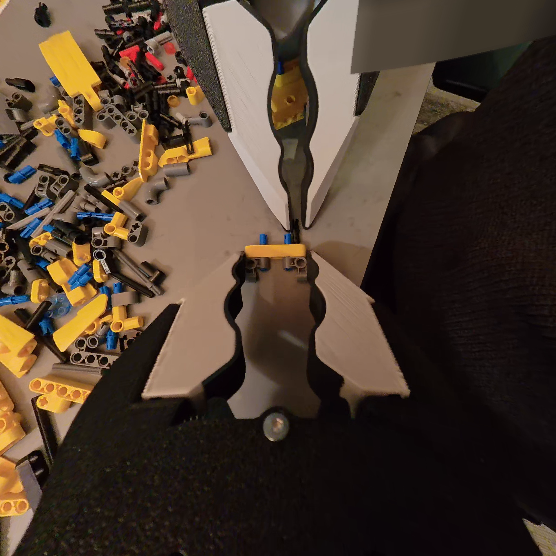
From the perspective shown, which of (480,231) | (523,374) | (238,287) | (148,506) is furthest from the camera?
(480,231)

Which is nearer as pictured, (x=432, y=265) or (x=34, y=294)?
(x=34, y=294)

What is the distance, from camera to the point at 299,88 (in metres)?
0.164

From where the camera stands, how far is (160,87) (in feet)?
0.562

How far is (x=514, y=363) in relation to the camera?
0.135 meters

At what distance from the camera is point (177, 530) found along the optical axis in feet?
0.126

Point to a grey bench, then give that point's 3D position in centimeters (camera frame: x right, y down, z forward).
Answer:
(192, 222), at (-5.9, -3.8, 16.1)

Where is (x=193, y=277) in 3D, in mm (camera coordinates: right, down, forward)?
(-56, 0, 154)

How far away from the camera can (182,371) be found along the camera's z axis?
0.221 ft

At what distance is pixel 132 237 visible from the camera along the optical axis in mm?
153

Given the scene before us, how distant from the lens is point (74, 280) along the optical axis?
0.146 meters

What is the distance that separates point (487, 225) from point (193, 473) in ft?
0.696

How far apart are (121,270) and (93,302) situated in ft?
0.082

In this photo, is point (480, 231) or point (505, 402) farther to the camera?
point (480, 231)

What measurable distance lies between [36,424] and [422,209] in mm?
325

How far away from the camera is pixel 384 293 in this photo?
0.210m

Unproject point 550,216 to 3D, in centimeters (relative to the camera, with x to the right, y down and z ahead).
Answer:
(15.5, -3.5, 13.2)

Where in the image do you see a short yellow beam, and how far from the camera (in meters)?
(275,250), 0.149 meters

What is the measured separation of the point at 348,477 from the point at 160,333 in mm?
67
